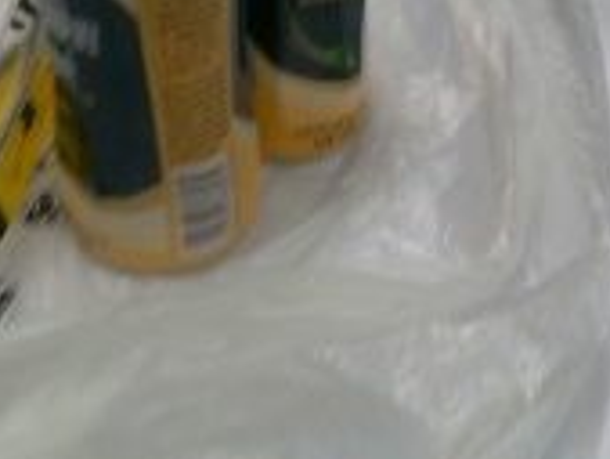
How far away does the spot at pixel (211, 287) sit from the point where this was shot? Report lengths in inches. 8.8 in.
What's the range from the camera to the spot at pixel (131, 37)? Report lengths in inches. 6.7 in.
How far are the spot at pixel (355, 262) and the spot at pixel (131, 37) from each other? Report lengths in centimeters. 10.0 cm.
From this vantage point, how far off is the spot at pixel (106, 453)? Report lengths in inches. 7.5 in.
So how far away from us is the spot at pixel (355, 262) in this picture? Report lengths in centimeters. 23.7 cm.
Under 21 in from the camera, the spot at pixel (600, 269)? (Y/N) Y.
